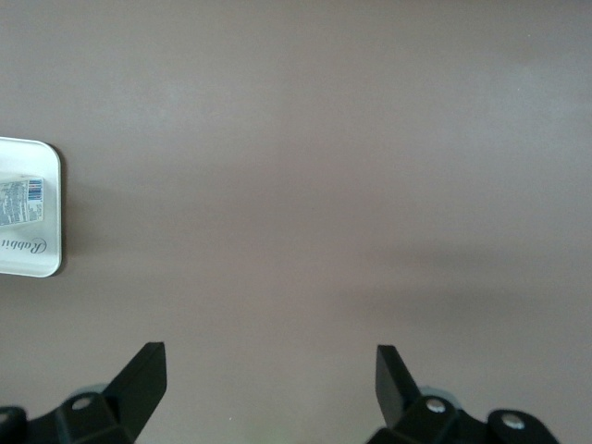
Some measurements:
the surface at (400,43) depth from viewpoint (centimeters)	52
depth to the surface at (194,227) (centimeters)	57
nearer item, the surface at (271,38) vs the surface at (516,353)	surface at (271,38)
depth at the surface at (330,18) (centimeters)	52
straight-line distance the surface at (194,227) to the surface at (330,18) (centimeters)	37
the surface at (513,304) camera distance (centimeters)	59
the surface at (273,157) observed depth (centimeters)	55
